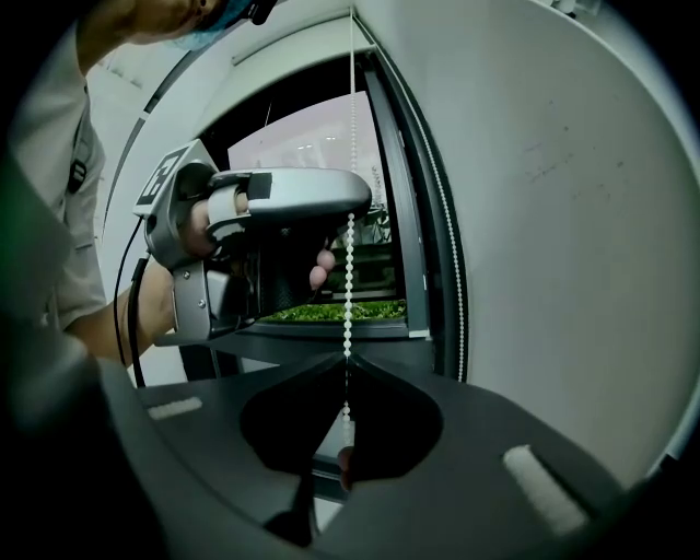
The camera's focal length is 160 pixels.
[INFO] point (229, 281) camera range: 0.091 meters
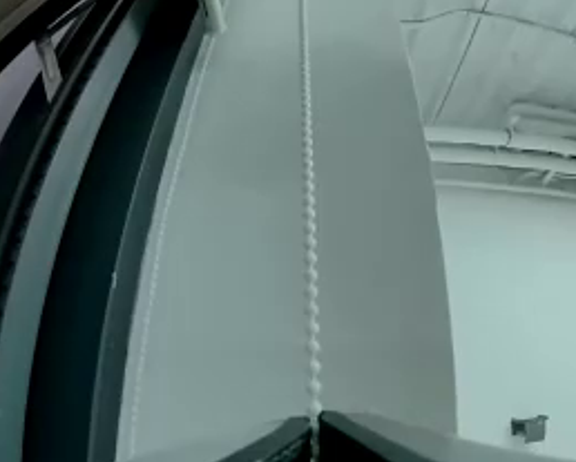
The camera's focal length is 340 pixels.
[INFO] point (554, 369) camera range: 1.451 meters
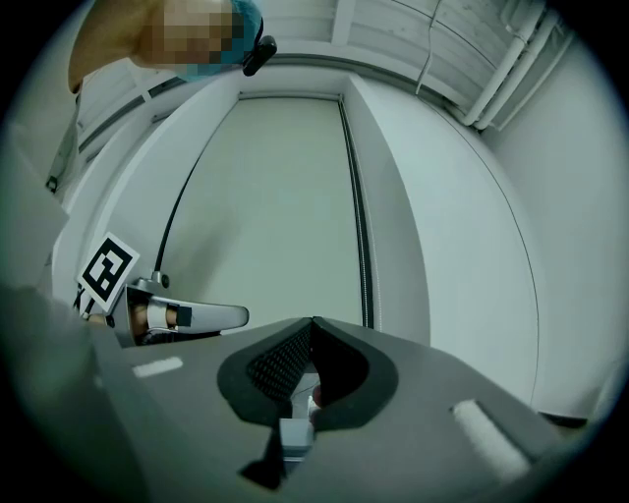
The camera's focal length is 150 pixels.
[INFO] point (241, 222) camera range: 0.458 meters
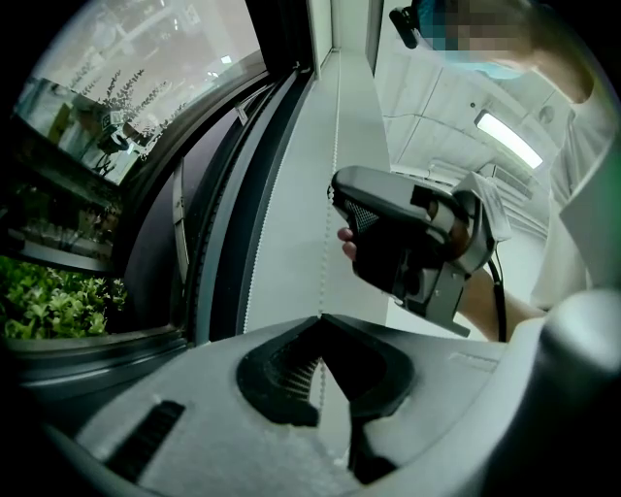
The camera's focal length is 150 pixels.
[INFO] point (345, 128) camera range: 0.289 meters
